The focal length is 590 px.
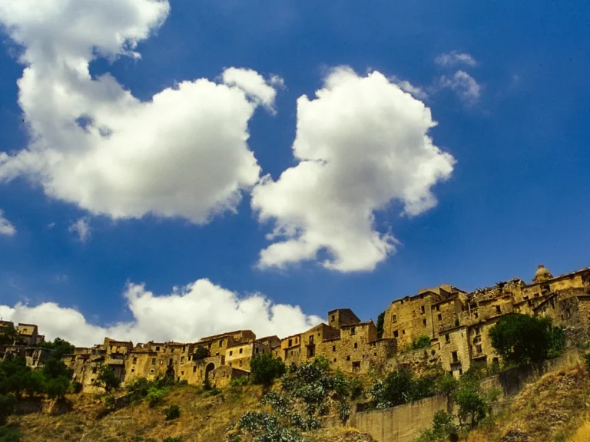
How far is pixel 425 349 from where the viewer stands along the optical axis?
55219 mm

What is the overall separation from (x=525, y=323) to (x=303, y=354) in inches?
1175

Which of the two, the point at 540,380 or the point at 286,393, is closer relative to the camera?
the point at 540,380

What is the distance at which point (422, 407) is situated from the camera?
129 feet

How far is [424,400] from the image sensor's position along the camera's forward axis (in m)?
39.6

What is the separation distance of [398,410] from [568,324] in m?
14.9

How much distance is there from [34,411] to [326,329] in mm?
33206

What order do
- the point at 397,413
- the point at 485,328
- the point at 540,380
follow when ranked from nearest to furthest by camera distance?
the point at 540,380
the point at 397,413
the point at 485,328

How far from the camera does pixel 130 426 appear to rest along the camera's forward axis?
192 feet

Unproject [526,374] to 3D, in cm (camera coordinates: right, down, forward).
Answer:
(1424, 942, 3597)

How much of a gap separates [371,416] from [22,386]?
42.4m

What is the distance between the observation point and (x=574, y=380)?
3250 centimetres

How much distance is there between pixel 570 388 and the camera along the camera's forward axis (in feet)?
105

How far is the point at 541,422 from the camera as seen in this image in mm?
30469

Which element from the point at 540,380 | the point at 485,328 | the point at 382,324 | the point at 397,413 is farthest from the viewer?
the point at 382,324

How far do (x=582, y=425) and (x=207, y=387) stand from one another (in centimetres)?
4588

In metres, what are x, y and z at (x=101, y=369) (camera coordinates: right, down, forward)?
(-23.84, 18.34, 72.19)

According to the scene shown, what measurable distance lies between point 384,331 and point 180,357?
27144mm

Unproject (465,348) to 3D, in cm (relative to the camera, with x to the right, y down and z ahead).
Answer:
(1502, 1124, 5141)

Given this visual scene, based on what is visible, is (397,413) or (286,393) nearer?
(397,413)

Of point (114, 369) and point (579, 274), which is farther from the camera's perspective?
point (114, 369)

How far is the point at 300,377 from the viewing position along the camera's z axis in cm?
5656

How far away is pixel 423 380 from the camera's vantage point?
4591 centimetres
